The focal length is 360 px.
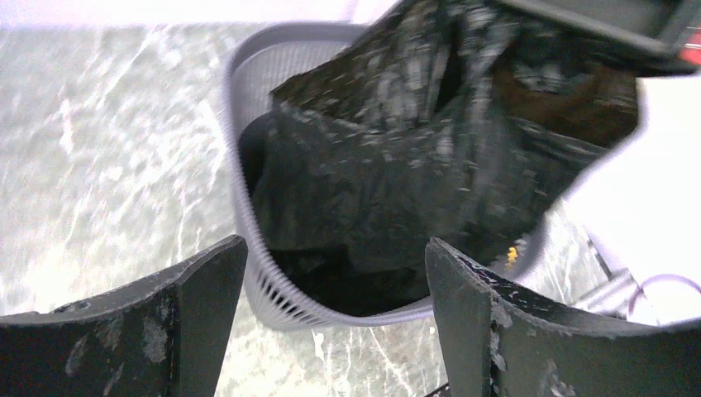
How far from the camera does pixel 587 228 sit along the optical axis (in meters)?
0.753

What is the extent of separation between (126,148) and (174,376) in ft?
1.668

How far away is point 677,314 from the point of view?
0.678 metres

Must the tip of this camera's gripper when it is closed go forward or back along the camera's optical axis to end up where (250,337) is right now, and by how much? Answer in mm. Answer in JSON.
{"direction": "forward", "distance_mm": 306}

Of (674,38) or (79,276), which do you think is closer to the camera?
(674,38)

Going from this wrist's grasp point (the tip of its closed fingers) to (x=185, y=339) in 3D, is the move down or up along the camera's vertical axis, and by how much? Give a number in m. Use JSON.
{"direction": "down", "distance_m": 0.019}

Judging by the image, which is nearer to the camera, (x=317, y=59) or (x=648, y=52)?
(x=648, y=52)

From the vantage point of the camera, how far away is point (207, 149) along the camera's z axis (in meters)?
0.541

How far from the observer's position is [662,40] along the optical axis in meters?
0.136

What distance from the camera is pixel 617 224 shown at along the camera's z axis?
2.376 feet

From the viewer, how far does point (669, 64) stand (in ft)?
0.464

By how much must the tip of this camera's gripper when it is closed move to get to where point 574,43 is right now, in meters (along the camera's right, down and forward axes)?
(0.111, -0.091, 0.016)

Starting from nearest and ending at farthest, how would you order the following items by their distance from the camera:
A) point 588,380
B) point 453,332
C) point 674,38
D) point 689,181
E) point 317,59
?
point 588,380 < point 453,332 < point 674,38 < point 317,59 < point 689,181

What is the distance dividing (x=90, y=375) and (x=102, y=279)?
0.451 meters

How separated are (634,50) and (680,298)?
771 mm

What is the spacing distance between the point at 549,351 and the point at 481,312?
2.9 cm

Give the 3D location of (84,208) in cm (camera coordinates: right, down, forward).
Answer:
(-33.9, 1.0, 45.2)

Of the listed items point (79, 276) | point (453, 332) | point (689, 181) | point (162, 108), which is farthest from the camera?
point (689, 181)

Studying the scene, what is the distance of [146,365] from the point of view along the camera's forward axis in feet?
0.250

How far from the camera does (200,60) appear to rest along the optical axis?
1.974 ft

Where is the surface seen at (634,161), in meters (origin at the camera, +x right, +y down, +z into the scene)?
(0.541, -0.074, 0.670)

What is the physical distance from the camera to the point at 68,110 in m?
0.496

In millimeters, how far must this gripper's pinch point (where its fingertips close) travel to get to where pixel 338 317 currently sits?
83

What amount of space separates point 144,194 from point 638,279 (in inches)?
36.20

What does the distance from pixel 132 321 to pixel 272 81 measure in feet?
0.913

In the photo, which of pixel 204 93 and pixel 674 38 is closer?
pixel 674 38

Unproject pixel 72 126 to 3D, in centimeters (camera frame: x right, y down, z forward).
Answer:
(-38.4, -10.2, 48.8)
